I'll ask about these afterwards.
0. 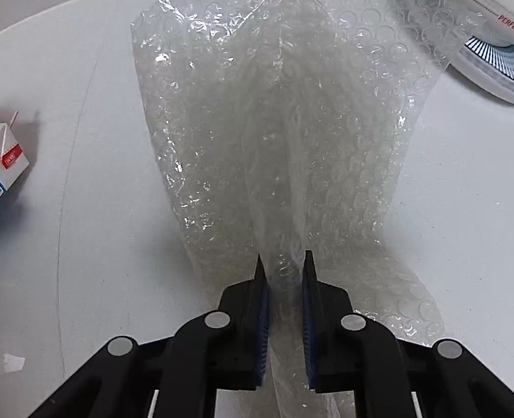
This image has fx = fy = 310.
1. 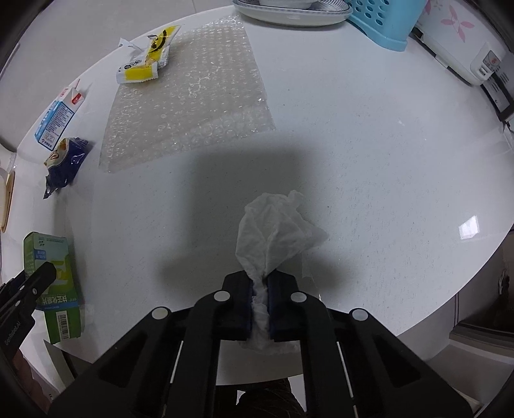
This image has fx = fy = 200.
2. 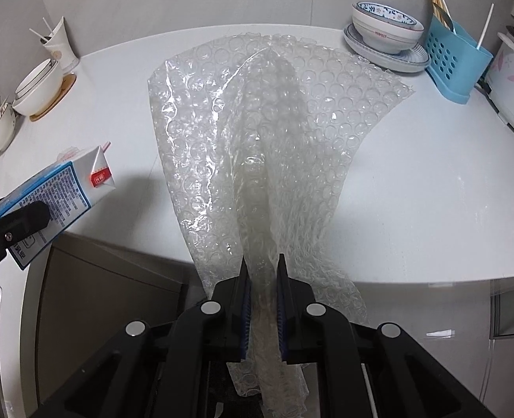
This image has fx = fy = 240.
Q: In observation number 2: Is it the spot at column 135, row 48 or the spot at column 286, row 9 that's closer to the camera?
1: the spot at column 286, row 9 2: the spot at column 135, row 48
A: 1
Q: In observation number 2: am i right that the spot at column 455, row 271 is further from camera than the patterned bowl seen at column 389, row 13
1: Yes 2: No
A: 2
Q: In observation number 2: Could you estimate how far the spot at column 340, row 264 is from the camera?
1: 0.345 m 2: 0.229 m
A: 2
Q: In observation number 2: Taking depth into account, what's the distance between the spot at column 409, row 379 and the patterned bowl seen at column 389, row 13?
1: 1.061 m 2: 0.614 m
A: 2
